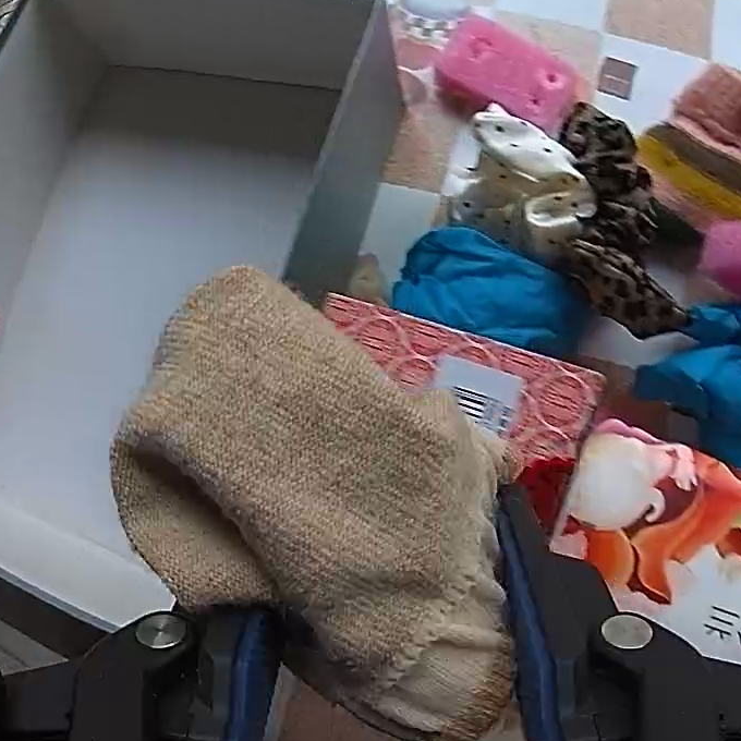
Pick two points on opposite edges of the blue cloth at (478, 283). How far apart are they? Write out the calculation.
Actual size ~ 8.6 cm
Edges: (405, 260), (587, 317)
Size in the image = sqrt((587 - 405)**2 + (317 - 260)**2) = 191 px
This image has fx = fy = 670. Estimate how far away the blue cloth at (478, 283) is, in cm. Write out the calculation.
Distance = focal length * actual size / size in the image = 670 * 8.6 / 191 = 30.2 cm
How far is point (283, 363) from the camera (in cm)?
8.4
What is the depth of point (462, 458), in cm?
8.9
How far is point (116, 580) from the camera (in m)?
0.28
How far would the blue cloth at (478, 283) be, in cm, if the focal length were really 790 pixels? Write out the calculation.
Distance = focal length * actual size / size in the image = 790 * 8.6 / 191 = 35.6 cm
